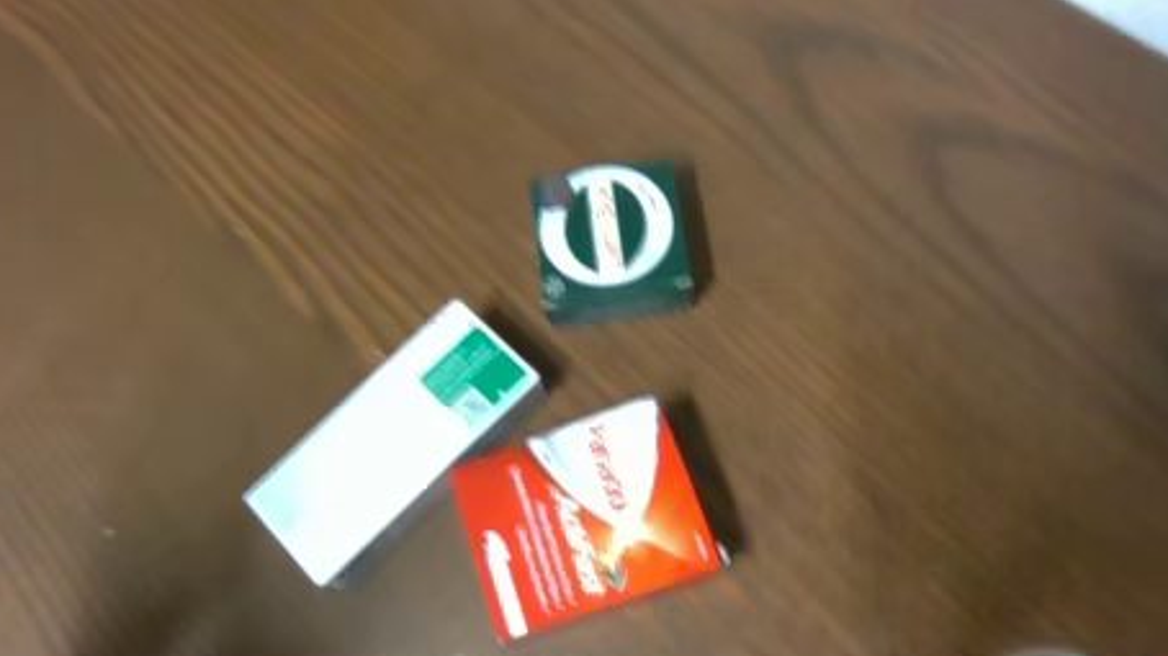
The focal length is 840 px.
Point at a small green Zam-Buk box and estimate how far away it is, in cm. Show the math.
Pixel: (611, 240)
Edges: (604, 166), (622, 317)
Size in the image = √((622 − 604)² + (317 − 166)²) = 152 px
Actual size ≈ 6.6 cm
Depth = focal length × actual size / size in the image = 840 × 6.6 / 152 = 36.5 cm
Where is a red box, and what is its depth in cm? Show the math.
Pixel: (587, 533)
Edges: (475, 555), (691, 480)
Size in the image = √((691 − 475)² + (555 − 480)²) = 229 px
Actual size ≈ 8.6 cm
Depth = focal length × actual size / size in the image = 840 × 8.6 / 229 = 31.5 cm
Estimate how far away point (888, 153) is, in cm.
37.2
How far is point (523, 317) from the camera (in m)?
0.370
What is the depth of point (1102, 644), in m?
0.309
